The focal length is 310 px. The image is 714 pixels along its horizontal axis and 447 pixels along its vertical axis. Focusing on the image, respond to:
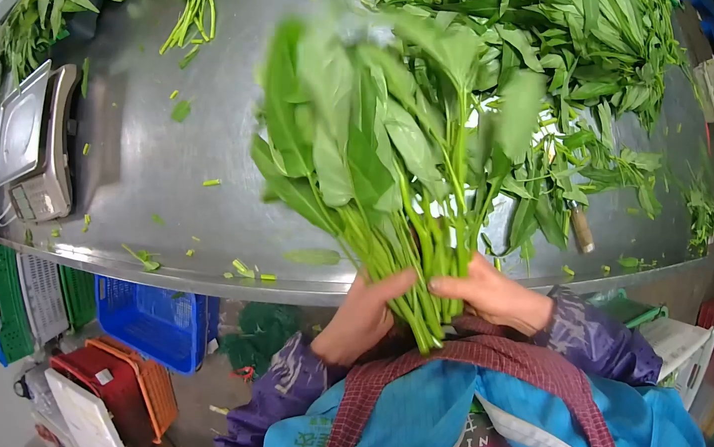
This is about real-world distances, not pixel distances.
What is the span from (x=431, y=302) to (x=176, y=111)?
47.8 cm

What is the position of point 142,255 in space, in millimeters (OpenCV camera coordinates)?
(-378, 61, 450)

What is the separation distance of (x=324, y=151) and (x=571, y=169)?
0.42 meters

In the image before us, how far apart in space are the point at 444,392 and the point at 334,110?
22.3cm

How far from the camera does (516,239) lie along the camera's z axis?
1.348ft

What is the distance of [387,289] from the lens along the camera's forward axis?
10.82 inches

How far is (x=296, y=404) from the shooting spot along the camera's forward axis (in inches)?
10.42

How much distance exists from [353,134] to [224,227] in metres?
0.31

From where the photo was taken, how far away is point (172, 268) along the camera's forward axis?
452mm

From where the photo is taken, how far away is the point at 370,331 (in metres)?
0.29

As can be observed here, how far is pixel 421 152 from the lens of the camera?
0.24m

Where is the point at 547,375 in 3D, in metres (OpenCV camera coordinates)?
(0.160, 0.130, 0.200)

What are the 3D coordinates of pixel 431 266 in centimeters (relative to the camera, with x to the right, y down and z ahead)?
(7.1, 4.1, 28.6)

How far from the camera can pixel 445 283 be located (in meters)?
0.27

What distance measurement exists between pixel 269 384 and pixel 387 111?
0.29 m

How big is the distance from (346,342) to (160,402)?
1477 mm

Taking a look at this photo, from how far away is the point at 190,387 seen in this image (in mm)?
1248

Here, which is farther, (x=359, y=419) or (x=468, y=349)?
(x=468, y=349)

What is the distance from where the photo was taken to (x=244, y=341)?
1.23 m
